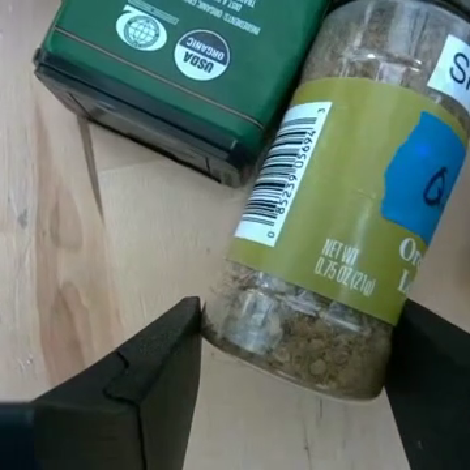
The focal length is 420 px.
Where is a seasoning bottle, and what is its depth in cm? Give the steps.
Pixel: (363, 162)
Edge pixels: (273, 144), (443, 205)
Size in the image = √((443 - 273)² + (205 - 144)²) = 181 px
Physical size ≈ 3.7 cm
Depth = focal length × physical size / size in the image = 420 × 3.7 / 181 = 8.6 cm
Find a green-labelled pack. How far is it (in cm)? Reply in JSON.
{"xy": [174, 69], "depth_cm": 9.9}
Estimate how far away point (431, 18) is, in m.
0.082
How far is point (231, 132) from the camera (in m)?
0.099
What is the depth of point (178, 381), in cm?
7.9
